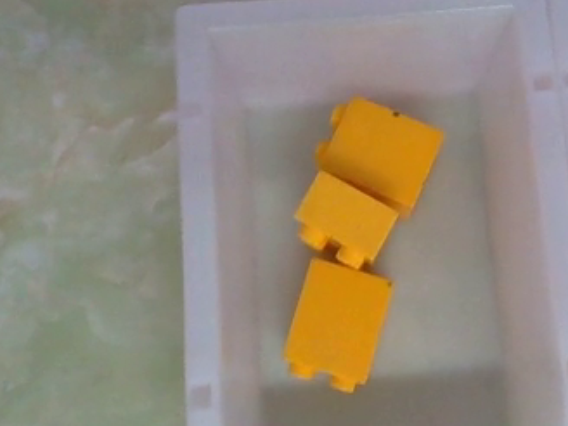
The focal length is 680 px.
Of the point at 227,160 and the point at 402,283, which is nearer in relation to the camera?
the point at 227,160

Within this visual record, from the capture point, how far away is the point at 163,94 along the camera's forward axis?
0.999 feet

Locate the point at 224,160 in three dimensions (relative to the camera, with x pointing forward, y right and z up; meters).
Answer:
(0.234, -0.020, 0.018)

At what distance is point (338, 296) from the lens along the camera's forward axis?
0.25m

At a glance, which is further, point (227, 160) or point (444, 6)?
point (227, 160)

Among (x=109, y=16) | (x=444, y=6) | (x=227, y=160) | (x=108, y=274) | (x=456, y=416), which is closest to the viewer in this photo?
(x=444, y=6)

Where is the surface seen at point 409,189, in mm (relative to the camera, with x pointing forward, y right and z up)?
(252, 47, 9)

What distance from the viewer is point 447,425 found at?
26.5 centimetres

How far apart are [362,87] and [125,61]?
0.11 metres

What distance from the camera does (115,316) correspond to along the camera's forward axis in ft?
0.95

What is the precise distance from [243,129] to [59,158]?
0.08 metres

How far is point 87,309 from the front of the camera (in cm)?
29.1

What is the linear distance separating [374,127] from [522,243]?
0.229 ft

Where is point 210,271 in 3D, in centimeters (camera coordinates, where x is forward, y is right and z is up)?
(21.0, -2.2, -1.8)

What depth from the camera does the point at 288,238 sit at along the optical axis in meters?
0.28

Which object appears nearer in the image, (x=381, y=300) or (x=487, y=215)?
(x=381, y=300)

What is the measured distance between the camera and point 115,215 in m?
0.30

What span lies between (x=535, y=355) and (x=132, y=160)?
183 millimetres

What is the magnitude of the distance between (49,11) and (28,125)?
0.05 m

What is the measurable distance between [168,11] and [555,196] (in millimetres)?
193

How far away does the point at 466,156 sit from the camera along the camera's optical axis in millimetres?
283

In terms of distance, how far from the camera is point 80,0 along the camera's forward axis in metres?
0.32

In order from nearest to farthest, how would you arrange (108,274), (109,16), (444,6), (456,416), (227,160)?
(444,6) < (227,160) < (456,416) < (108,274) < (109,16)
